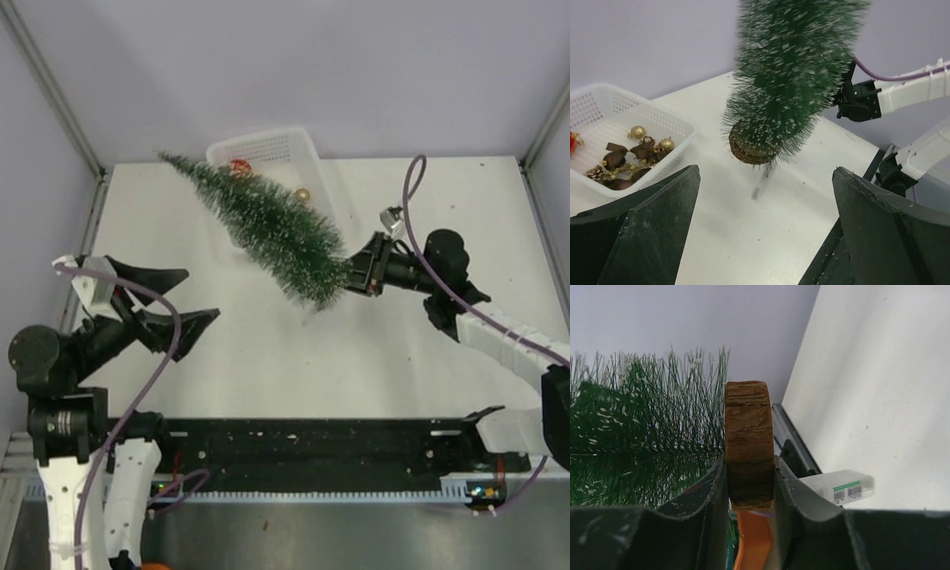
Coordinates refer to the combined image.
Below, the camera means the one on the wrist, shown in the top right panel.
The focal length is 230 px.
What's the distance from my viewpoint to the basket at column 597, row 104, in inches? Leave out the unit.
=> 25.6
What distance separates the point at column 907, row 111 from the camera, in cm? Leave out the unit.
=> 78.9
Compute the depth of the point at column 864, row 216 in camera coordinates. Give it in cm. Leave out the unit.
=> 10.1
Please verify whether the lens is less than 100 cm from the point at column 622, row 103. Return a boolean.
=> True
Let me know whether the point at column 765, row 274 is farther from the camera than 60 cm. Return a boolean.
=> False
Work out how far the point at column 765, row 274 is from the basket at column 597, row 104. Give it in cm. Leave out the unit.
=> 63.3
